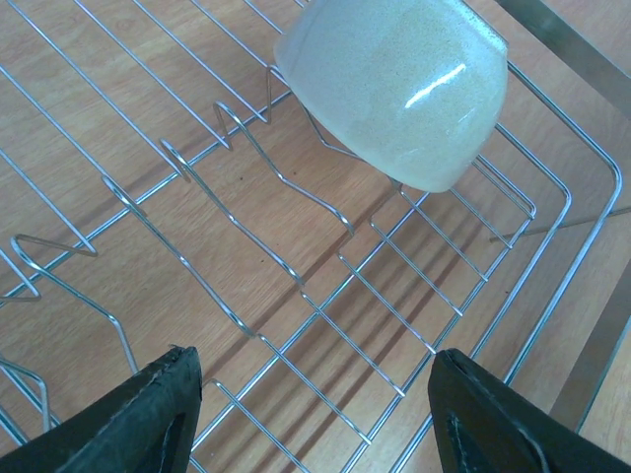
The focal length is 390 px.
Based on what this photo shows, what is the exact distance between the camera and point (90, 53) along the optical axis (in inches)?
10.03

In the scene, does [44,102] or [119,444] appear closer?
[119,444]

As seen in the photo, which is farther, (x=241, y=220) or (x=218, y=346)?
(x=241, y=220)

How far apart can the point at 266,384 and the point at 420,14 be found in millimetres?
191

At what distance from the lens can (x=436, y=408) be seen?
0.314 ft

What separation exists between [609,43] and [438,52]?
1.232 feet

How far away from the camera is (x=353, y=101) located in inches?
5.90

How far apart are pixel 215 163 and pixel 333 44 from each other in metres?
0.12

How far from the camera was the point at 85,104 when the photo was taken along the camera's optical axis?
0.24 meters

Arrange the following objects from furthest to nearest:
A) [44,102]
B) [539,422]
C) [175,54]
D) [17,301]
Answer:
[175,54]
[44,102]
[17,301]
[539,422]

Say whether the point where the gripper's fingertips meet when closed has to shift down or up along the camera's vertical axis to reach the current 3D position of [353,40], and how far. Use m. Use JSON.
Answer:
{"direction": "up", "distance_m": 0.108}

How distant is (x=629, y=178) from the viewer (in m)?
0.33

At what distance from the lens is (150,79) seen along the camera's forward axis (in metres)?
0.26

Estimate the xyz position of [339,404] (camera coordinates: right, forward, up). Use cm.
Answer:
(1.6, 21.8, -9.7)

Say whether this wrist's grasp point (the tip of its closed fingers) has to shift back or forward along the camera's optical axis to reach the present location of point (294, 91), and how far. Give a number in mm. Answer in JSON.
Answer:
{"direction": "forward", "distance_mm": 63}

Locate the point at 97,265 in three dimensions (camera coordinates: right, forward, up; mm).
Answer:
(-120, 213, -18)

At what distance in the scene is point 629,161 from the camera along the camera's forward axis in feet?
1.12

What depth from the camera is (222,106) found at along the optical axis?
26.0cm

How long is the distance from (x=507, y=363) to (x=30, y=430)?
0.887 ft

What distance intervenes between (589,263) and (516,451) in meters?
0.29

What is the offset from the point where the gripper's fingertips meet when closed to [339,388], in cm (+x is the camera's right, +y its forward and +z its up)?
(1.5, 12.5, -5.5)

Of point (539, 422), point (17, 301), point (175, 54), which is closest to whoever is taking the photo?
point (539, 422)

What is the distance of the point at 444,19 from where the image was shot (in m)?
0.14

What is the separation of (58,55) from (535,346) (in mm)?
370

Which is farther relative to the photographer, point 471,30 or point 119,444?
point 471,30

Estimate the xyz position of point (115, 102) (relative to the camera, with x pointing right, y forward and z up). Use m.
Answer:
(-0.127, 0.248, 0.085)

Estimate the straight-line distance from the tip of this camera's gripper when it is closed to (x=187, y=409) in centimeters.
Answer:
3.2
